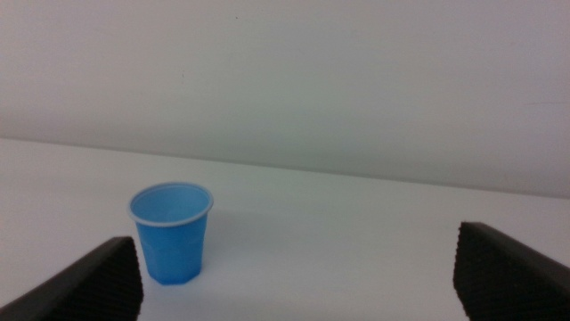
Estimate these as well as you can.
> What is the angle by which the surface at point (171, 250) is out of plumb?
9°
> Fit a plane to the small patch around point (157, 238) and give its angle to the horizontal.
82°
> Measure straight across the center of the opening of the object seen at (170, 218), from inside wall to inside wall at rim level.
6 cm
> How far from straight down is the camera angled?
65°
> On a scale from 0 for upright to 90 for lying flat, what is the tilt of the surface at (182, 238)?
7°
